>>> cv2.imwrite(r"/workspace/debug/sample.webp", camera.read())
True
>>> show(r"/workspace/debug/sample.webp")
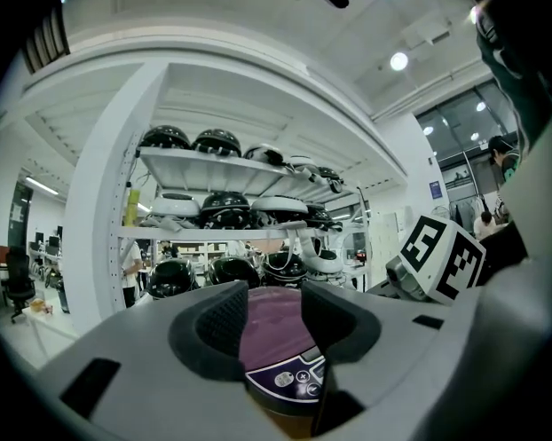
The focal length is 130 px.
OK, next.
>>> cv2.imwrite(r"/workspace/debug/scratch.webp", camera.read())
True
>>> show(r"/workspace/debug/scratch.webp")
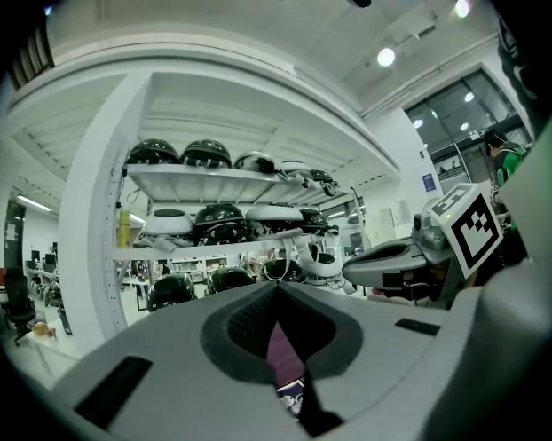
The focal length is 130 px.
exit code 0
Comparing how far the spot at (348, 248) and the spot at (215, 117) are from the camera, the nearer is the spot at (215, 117).
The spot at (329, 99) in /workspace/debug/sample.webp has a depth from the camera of 4 ft.
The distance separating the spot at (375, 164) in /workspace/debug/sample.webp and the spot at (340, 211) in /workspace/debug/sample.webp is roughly 12 ft.
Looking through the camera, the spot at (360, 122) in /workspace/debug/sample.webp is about 5 ft away.
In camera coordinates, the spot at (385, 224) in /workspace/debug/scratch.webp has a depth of 11 ft.
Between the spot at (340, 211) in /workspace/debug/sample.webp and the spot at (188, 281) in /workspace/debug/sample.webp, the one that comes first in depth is the spot at (188, 281) in /workspace/debug/sample.webp.
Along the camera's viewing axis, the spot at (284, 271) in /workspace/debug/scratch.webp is 3 ft out.
